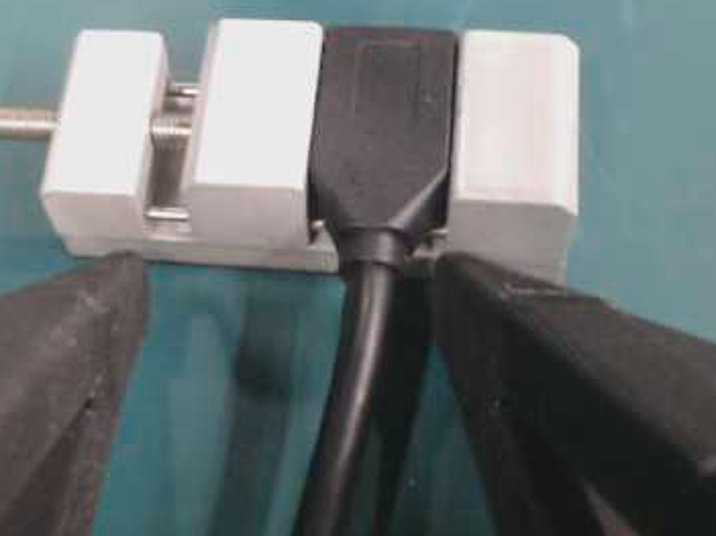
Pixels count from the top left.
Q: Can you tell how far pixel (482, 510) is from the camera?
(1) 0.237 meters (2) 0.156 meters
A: (2) 0.156 meters
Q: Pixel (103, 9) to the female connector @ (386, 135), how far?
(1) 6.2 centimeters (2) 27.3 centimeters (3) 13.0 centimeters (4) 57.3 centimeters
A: (1) 6.2 centimeters
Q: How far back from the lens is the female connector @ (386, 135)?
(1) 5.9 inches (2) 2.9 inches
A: (1) 5.9 inches
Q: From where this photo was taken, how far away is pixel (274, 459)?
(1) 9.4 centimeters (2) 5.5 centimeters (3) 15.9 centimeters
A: (3) 15.9 centimeters
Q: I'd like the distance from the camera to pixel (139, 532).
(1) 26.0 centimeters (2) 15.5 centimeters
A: (2) 15.5 centimeters
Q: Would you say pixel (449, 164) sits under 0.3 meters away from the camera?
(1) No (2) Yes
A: (2) Yes
